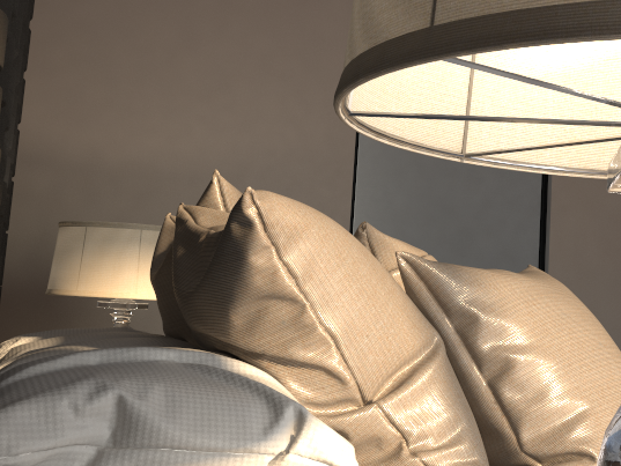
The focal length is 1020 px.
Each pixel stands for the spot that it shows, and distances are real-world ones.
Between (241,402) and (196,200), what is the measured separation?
10.6ft

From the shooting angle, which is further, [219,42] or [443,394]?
[219,42]

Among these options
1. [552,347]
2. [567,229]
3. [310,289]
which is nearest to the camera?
[310,289]

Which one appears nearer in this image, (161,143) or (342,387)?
(342,387)

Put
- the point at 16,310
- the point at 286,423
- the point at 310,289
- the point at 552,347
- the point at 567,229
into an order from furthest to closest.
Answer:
the point at 567,229 > the point at 16,310 > the point at 552,347 > the point at 310,289 > the point at 286,423

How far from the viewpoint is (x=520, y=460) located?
4.99 ft

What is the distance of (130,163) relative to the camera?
14.4ft

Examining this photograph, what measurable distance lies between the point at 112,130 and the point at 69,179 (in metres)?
0.26

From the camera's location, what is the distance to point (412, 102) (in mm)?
752

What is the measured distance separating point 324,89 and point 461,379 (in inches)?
124

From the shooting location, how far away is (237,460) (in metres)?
1.21

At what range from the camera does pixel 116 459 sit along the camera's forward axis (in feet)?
3.91

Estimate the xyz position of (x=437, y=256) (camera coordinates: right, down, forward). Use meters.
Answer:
(0.59, 0.11, 4.73)

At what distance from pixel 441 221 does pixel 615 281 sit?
95 centimetres

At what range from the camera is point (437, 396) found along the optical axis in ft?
4.88

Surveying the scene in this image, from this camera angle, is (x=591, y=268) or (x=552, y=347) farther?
(x=591, y=268)

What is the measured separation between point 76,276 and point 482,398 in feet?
6.27

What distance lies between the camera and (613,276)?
489 cm

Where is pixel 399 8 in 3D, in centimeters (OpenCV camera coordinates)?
(4, -11, 51)

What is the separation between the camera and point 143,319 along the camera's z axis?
4.36 metres

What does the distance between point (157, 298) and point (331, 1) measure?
2713 millimetres

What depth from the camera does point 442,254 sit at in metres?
4.74

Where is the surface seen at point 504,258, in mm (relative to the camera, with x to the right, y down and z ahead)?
(925, 125, 4812)
